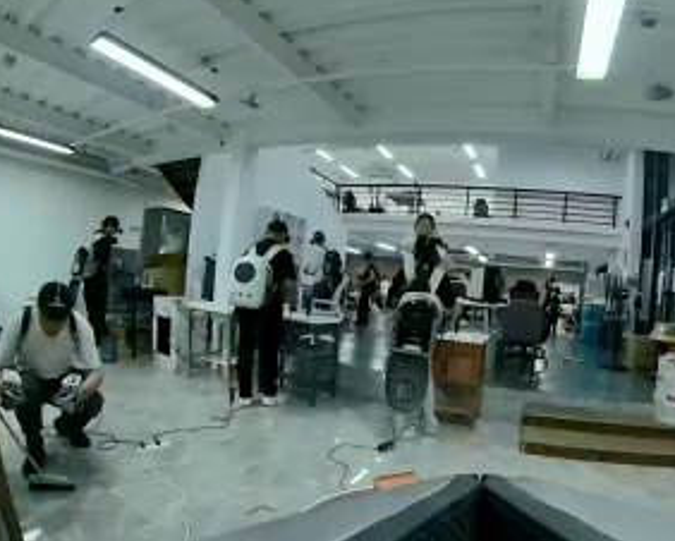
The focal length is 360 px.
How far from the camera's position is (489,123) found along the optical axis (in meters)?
3.111

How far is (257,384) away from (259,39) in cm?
287.6

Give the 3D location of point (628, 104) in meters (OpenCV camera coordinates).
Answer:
(2.349, -1.537, 2.290)

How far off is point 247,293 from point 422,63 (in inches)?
92.14

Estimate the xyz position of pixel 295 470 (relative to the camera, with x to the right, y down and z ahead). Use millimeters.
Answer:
(-317, 1207, 2140)

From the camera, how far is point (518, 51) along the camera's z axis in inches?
86.50

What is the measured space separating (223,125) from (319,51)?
2342mm

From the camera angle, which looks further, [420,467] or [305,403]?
[305,403]

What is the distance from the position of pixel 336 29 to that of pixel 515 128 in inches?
70.10

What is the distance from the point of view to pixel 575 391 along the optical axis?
2.771m

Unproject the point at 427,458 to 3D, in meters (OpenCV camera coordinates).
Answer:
(0.547, 1.298, 2.265)

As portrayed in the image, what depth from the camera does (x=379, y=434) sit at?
2.720 metres

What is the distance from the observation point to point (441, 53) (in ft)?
8.264

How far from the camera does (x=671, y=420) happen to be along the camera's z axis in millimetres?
1961

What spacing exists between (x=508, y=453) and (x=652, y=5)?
3.157 metres

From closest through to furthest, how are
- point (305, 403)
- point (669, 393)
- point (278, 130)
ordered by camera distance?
point (669, 393) < point (305, 403) < point (278, 130)

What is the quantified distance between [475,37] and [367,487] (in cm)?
301.6

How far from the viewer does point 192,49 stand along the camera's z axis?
3.028 m

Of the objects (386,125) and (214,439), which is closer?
(214,439)

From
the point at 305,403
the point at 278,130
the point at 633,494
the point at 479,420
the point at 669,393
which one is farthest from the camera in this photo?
the point at 278,130

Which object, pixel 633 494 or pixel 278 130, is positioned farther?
pixel 278 130

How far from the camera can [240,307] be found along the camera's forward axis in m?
3.278

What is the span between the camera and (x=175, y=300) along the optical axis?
14.217 feet
